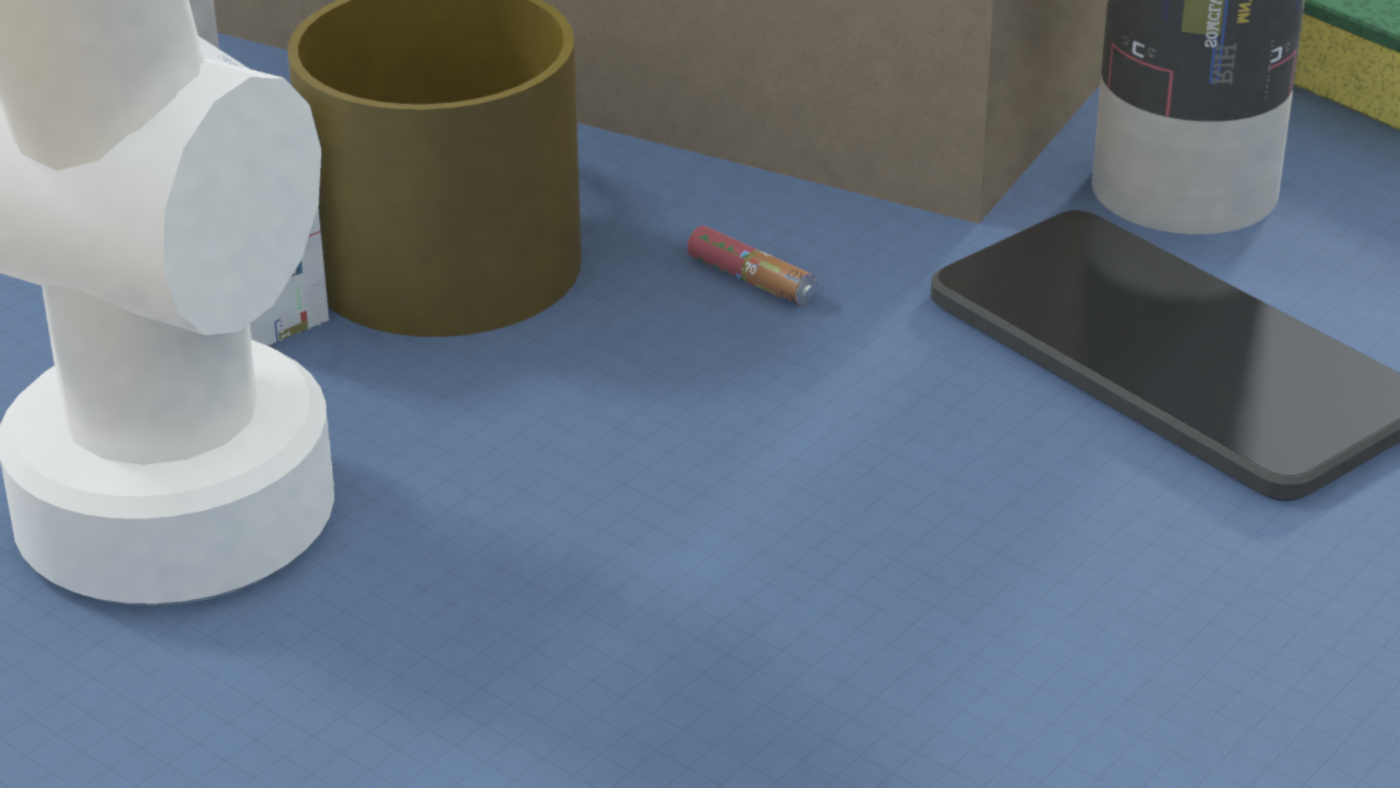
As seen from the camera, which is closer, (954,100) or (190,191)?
(190,191)

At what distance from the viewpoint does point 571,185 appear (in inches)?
31.82

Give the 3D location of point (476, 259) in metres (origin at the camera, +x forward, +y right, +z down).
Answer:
(0.790, -0.065, -0.039)

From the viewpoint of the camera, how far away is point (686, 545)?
28.21 inches

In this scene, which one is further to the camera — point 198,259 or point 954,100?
point 954,100

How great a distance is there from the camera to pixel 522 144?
0.78 metres

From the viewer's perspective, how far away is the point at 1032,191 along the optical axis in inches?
34.38

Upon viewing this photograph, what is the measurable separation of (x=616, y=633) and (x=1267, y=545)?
17.6 cm

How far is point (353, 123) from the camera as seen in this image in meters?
0.77

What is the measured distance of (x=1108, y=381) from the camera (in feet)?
2.52

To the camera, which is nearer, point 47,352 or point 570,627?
point 570,627

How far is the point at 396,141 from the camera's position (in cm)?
76.6

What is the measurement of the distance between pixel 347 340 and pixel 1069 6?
0.866 ft

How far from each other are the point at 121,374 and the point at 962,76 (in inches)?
11.45

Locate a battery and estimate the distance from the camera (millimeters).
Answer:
(752,265), 819 millimeters

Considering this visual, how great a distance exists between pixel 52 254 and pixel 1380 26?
18.24 inches

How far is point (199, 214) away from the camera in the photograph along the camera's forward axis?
25.16 inches

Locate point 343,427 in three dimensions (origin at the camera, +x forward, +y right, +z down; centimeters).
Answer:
(76.3, -10.1, 0.9)
